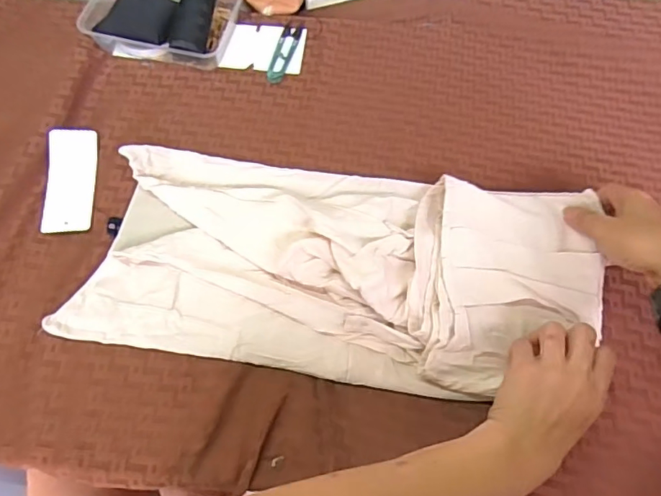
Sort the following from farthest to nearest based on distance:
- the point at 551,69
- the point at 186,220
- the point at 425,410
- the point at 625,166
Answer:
the point at 551,69, the point at 625,166, the point at 186,220, the point at 425,410

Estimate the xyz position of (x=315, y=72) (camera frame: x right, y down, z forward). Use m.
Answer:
(-0.019, -0.212, 0.594)

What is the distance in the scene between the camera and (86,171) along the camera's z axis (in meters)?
0.525

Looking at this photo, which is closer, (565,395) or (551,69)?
(565,395)

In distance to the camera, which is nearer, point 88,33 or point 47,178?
point 47,178

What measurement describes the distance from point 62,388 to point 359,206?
31.5 cm

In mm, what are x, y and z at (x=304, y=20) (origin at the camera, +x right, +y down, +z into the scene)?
(-33, -289, 625)

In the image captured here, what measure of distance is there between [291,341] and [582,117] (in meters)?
0.429

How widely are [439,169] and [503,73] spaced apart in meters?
0.166

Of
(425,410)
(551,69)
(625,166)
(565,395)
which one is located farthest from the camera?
(551,69)

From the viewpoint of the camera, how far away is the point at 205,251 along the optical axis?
1.543 ft

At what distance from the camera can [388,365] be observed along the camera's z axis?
0.440m

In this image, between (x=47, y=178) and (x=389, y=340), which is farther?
(x=47, y=178)

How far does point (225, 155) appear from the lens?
0.541 metres

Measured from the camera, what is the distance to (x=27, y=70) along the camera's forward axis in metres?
0.593

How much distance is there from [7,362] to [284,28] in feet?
1.569

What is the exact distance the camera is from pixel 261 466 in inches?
16.18

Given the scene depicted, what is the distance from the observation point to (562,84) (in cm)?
59.4

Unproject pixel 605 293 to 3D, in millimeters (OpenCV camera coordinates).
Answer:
(273, 45, 487)

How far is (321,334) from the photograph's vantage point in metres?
0.446

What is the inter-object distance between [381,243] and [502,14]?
1.248 feet

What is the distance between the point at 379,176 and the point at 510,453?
0.984 ft

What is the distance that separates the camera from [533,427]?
35.5 cm
